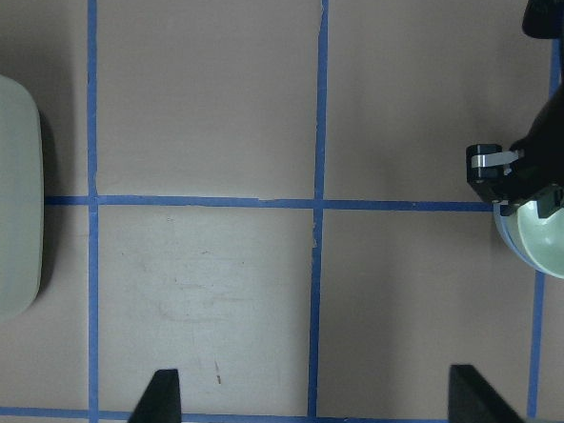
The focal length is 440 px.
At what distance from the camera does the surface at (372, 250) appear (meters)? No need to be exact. 0.47 m.
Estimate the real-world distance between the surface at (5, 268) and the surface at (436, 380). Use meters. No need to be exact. 0.45 m or so.
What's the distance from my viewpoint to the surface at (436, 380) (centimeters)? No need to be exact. That's 48 cm.
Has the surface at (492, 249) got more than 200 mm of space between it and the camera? Yes
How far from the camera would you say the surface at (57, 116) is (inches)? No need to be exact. About 18 in.
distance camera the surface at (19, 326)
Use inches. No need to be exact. 19 in, roughly.
